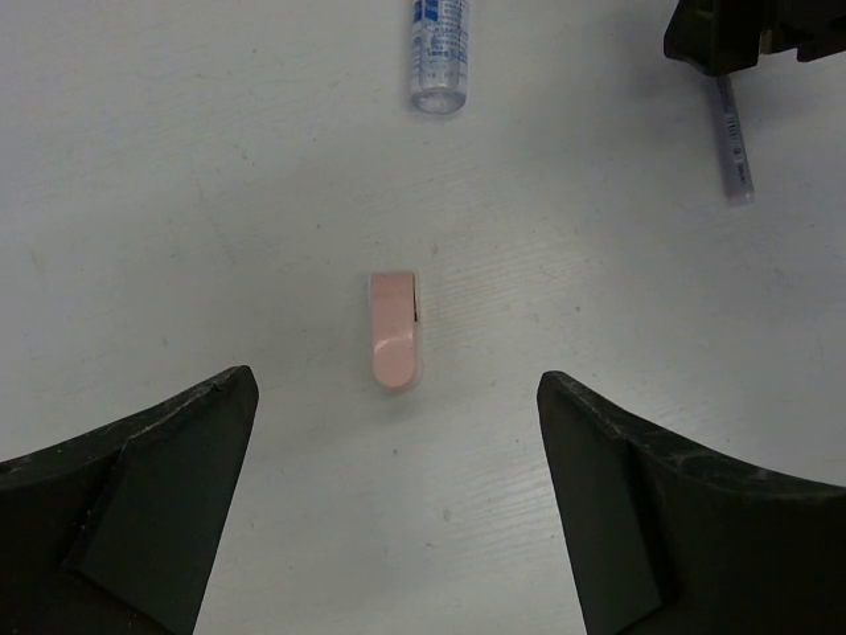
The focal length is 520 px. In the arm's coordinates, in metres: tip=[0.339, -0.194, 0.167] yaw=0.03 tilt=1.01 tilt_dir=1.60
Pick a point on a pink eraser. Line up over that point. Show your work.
Pink eraser: pixel (391, 291)
Going straight down, the gripper lands at: (405, 384)
Offset right in the image ≈ -0.008 m
Offset up in the image ≈ 0.047 m
Image right, in the arm's axes = (cos(yaw), sin(yaw)) = (cos(0.03), sin(0.03)) = (1.000, 0.030)
Image up, in the arm's axes = (-sin(yaw), cos(yaw)) = (-0.030, 1.000)
Move = offset right · image right + offset up · image up = -0.008 · (1.000, 0.030) + 0.047 · (-0.030, 1.000) = (-0.009, 0.047) m
Target = tip + move = (0.339, -0.194) + (-0.009, 0.047) = (0.330, -0.147) m
Length of the move = √((-0.009)² + 0.047²) = 0.048 m
Lined up before moving (within 0.02 m)? 0.048 ≥ 0.02, so no
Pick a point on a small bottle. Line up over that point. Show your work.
Small bottle: pixel (439, 53)
Going straight down, the gripper lands at: (405, 384)
Offset right in the image ≈ 0.018 m
Offset up in the image ≈ 0.183 m
Image right, in the arm's axes = (cos(yaw), sin(yaw)) = (cos(0.03), sin(0.03)) = (1.000, 0.030)
Image up, in the arm's axes = (-sin(yaw), cos(yaw)) = (-0.030, 1.000)
Move = offset right · image right + offset up · image up = 0.018 · (1.000, 0.030) + 0.183 · (-0.030, 1.000) = (0.013, 0.184) m
Target = tip + move = (0.339, -0.194) + (0.013, 0.184) = (0.352, -0.010) m
Length of the move = √(0.013² + 0.184²) = 0.184 m
Lined up before moving (within 0.02 m)? 0.184 ≥ 0.02, so no
